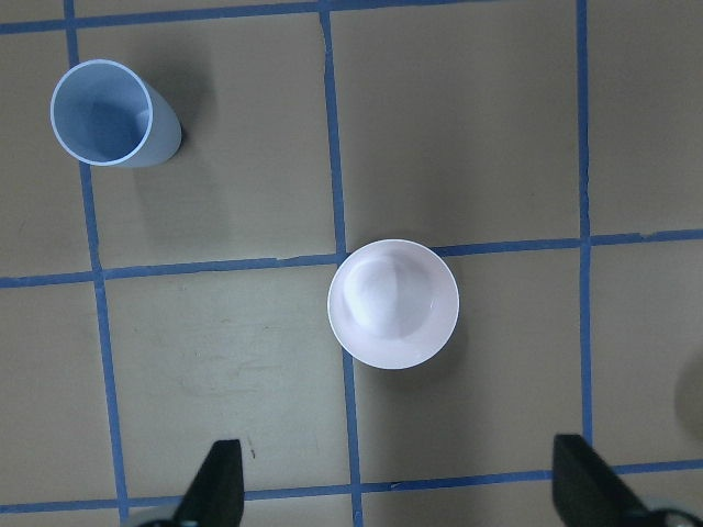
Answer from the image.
- distance from camera to the spot at 108,450: 20 inches
- distance from camera to the spot at 148,257: 20 inches
- distance from camera to the spot at 92,346: 20 inches
